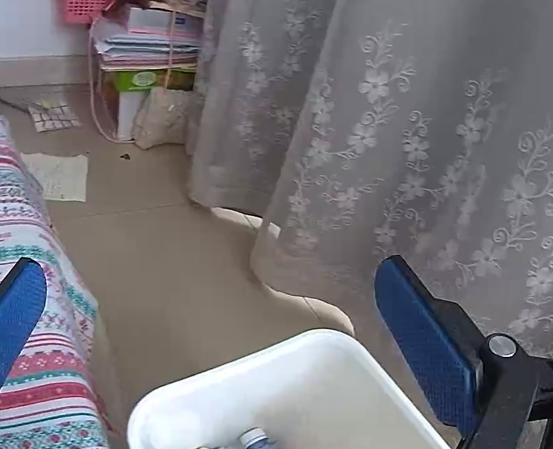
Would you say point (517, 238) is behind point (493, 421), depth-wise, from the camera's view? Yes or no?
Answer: yes
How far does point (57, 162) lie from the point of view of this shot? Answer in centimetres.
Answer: about 83.5 cm
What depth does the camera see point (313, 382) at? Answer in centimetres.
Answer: about 40.6 cm
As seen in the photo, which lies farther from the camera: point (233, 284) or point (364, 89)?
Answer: point (233, 284)
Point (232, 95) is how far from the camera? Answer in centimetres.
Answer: about 68.0 cm
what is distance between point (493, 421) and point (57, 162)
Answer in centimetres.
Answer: about 96.3 cm
